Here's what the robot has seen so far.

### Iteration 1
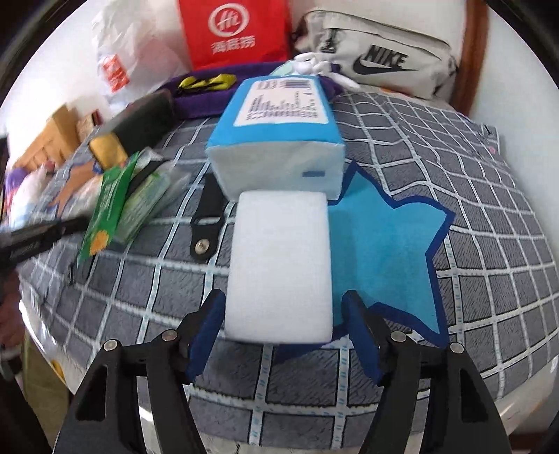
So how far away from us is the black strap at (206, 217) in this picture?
15.8 cm

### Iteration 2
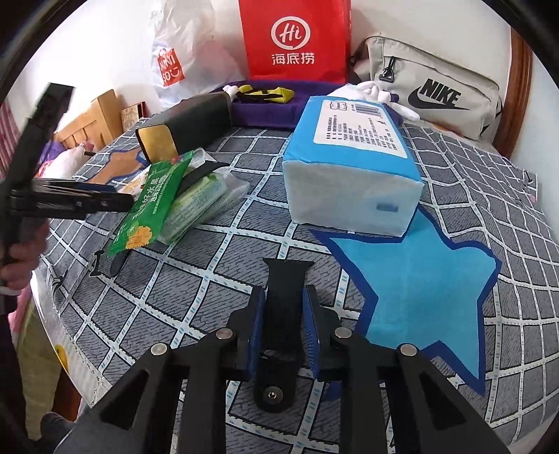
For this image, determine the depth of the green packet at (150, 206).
13.1 cm
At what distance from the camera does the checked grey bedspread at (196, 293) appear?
12.9 cm
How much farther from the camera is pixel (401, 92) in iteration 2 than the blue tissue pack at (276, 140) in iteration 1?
19.0 cm
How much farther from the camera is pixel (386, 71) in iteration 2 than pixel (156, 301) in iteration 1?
17.9 cm

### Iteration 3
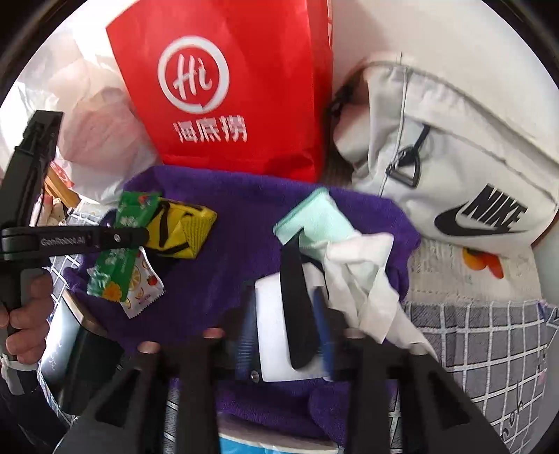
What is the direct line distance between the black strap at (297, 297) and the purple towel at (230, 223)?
13.0 cm

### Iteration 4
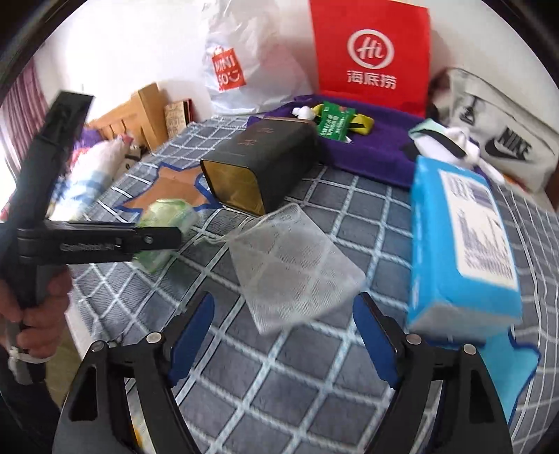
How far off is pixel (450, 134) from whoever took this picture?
22.5 cm

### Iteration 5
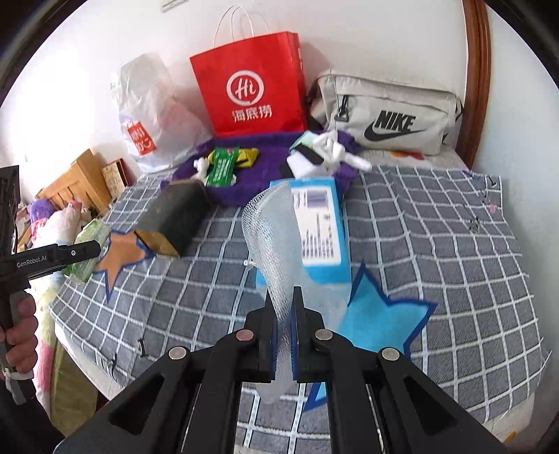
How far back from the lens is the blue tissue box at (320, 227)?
22.4 cm
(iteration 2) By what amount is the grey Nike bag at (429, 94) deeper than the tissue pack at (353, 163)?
16.6 cm

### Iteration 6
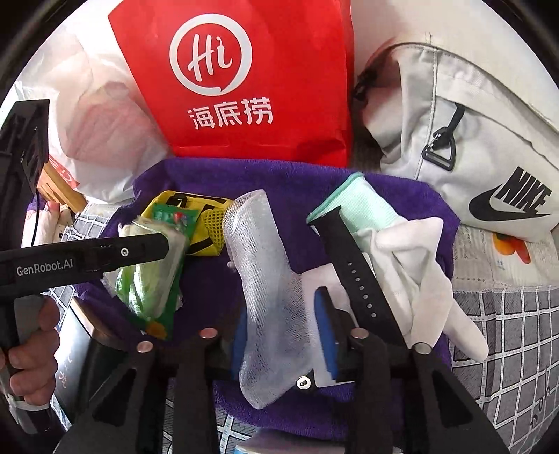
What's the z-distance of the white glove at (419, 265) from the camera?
11.7 cm
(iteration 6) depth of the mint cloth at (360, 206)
16.4 cm
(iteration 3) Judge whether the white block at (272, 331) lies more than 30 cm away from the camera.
nope
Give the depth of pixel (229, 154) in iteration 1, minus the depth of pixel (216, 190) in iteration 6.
-11.0 cm
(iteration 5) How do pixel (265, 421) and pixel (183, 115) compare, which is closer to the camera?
pixel (265, 421)
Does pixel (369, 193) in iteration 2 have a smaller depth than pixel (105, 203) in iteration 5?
yep
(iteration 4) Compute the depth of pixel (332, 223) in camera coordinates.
20.5 cm
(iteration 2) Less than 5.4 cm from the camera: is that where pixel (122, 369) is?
nope
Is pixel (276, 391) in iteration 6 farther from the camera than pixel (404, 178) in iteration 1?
nope
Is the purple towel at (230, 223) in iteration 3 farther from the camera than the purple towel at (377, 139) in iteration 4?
nope
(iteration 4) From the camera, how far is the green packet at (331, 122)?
29.9 cm
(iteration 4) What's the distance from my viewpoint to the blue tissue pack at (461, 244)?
10.7 cm
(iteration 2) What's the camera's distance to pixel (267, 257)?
14.1 cm
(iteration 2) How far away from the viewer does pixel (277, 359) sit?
10.1 cm
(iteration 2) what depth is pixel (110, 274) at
13.9 cm
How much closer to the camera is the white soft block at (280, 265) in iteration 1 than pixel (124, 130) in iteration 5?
29.5 cm
